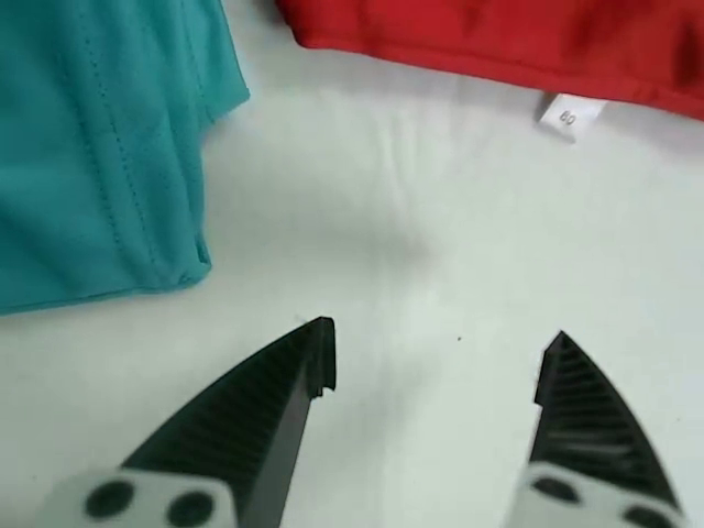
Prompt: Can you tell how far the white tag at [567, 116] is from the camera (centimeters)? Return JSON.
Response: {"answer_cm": 14.5}

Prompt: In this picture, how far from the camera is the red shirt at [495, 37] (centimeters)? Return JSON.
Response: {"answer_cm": 12.5}

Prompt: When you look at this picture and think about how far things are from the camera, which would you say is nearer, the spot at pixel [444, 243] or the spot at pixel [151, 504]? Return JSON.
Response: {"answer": "spot at pixel [151, 504]"}

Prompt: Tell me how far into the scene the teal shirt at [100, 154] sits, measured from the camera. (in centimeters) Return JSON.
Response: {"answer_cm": 13.6}

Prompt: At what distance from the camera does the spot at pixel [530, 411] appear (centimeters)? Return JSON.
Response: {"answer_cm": 16.8}

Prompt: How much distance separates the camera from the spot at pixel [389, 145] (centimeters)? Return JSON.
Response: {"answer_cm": 14.6}

